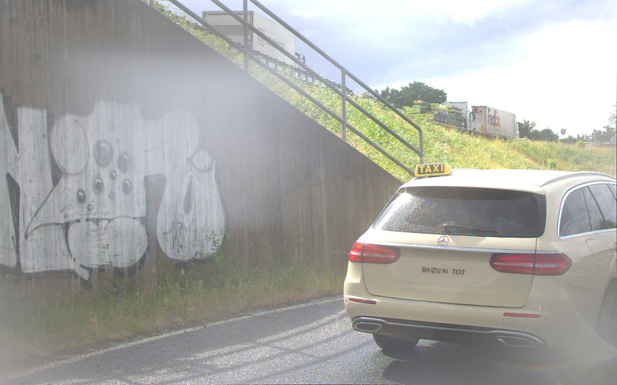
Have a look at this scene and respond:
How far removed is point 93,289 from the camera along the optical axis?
1226cm

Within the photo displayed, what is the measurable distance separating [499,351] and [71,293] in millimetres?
6044

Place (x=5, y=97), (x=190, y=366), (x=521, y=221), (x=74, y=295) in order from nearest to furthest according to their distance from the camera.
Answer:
1. (x=521, y=221)
2. (x=190, y=366)
3. (x=5, y=97)
4. (x=74, y=295)

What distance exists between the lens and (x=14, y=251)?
1124 centimetres

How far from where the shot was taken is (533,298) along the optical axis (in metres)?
7.22

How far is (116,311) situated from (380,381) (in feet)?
14.5

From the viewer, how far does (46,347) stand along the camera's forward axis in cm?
873

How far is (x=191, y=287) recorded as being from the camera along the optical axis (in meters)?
13.4

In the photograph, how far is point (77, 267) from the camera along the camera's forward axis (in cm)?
1207

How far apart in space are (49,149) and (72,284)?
4.87 ft

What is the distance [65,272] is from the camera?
1189cm

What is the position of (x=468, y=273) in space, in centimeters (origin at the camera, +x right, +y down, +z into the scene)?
(110, 57, 748)

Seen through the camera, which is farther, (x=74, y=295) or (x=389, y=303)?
(x=74, y=295)

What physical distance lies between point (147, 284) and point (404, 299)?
5.80 metres

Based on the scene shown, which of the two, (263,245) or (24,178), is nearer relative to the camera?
(24,178)

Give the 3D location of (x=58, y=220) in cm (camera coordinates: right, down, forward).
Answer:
(-266, 34, 1180)

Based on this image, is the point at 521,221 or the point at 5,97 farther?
the point at 5,97

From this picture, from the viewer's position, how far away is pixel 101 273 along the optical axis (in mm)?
12313

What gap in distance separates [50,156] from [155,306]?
1962 mm

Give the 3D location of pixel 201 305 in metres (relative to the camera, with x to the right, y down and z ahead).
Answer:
(-1.09, 1.21, 11.43)

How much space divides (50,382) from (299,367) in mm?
1809

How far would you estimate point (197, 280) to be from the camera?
12.6 meters

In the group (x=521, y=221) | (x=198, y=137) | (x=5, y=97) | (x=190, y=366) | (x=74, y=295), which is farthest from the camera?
(x=198, y=137)
